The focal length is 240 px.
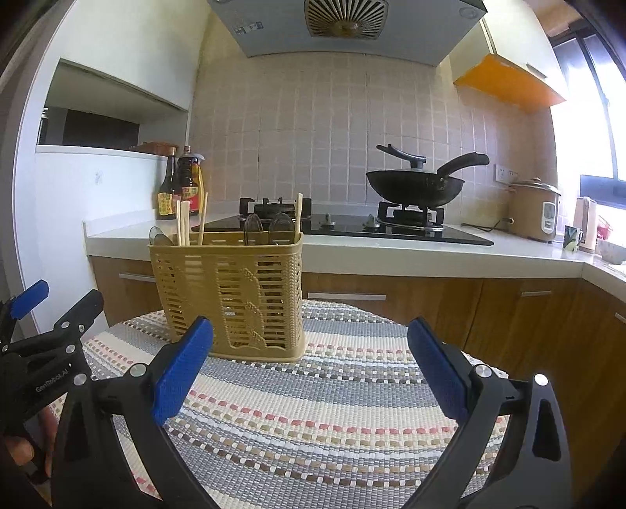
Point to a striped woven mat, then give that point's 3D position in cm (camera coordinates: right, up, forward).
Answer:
(325, 411), at (1.3, -15.1, 19.7)

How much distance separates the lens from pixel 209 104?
34.76 inches

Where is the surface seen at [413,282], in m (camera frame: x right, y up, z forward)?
(0.189, -0.050, 0.420)

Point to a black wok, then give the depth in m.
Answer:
(415, 188), 0.572 m

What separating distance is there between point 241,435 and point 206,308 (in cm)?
14.5

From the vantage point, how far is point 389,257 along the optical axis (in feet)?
1.293

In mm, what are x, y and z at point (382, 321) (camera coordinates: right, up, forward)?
(108, -102, 350)

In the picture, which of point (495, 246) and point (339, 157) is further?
point (339, 157)

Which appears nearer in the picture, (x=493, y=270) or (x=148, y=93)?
(x=493, y=270)

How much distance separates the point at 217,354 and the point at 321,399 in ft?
0.466

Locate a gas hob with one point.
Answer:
(352, 227)

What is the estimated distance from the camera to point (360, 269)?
0.404 metres

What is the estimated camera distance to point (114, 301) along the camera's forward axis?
495mm

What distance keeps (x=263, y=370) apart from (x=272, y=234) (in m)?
0.163

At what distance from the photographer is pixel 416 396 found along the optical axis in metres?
0.204

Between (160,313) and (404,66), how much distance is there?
124.6 centimetres

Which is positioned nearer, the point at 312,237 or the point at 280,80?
the point at 312,237

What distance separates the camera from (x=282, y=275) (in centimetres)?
23.9

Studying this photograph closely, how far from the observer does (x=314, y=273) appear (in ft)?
1.367

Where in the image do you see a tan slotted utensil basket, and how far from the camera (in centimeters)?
(231, 290), 24.4 centimeters

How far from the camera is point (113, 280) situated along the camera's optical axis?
0.473 metres

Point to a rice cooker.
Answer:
(534, 212)
